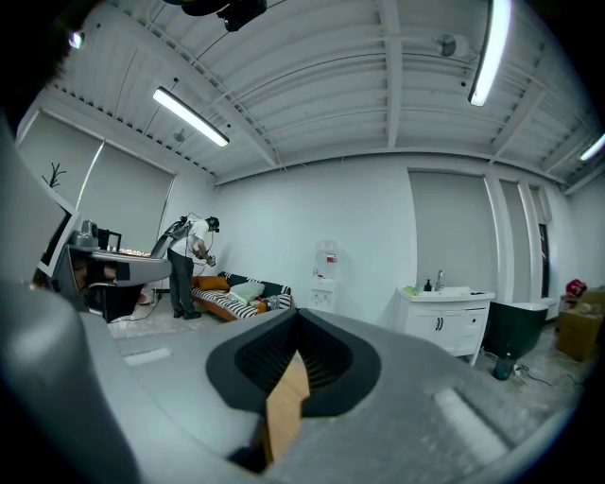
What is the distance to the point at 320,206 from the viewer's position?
202.9 centimetres

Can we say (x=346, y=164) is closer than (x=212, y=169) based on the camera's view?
Yes

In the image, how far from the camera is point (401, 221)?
1.559m

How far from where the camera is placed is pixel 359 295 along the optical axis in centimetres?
161.4

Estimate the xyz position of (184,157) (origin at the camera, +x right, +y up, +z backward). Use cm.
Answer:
(-241.0, 173.8, -228.1)

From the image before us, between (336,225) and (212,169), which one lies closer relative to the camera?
(336,225)

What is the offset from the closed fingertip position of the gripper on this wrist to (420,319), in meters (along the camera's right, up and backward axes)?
(1.079, -0.659, -0.840)

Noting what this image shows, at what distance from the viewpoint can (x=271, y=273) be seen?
7.080 feet

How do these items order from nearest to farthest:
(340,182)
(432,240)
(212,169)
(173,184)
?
1. (432,240)
2. (340,182)
3. (173,184)
4. (212,169)

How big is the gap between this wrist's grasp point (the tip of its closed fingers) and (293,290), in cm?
197.8

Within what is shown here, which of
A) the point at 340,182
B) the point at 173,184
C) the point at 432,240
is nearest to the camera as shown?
the point at 432,240

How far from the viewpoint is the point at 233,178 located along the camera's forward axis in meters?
2.803

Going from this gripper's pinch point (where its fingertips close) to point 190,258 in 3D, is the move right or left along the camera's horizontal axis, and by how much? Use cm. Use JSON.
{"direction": "left", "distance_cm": 143.4}

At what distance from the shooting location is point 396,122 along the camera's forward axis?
3.881ft

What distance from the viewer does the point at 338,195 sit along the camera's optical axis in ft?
6.399

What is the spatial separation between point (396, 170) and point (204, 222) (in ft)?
9.188

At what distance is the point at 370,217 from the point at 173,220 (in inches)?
137.98

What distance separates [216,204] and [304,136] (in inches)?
97.58

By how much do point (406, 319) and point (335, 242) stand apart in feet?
3.586

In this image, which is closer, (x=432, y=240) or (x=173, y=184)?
(x=432, y=240)

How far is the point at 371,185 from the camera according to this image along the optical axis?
178.5cm

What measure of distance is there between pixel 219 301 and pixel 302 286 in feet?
3.711

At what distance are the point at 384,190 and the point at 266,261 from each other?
2.023 m

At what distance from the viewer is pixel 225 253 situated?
104.30 inches

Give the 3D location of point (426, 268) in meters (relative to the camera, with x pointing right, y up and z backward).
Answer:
(1.552, -0.355, -1.387)

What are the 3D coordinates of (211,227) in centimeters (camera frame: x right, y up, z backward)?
(-133.1, 19.0, -196.3)

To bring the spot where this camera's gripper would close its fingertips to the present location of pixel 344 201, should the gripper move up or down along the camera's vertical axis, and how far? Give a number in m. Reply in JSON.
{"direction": "up", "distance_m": 0.582}
